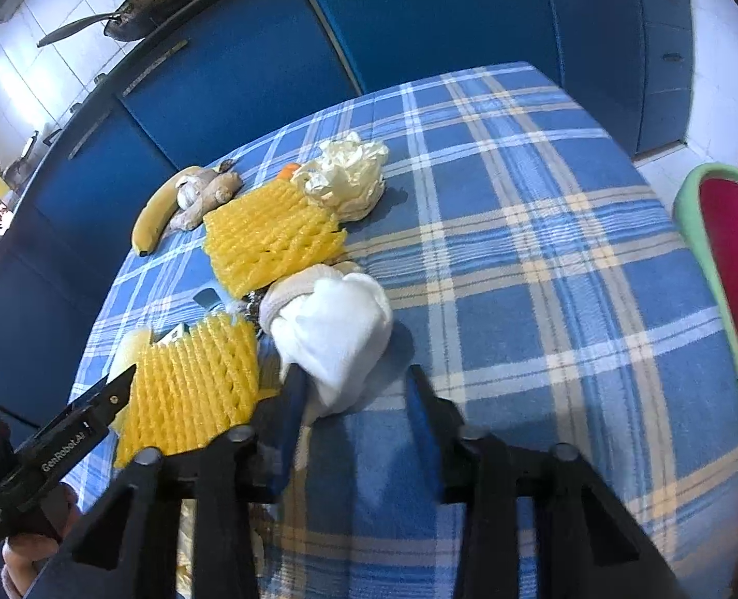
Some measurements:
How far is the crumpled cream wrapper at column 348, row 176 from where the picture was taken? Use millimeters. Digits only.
163
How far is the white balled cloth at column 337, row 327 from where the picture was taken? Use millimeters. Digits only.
105
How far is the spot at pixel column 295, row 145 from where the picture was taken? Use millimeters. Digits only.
292
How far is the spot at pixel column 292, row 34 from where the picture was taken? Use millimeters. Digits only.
372
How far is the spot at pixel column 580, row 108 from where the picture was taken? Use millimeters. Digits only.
182
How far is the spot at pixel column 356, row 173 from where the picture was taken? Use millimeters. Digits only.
163
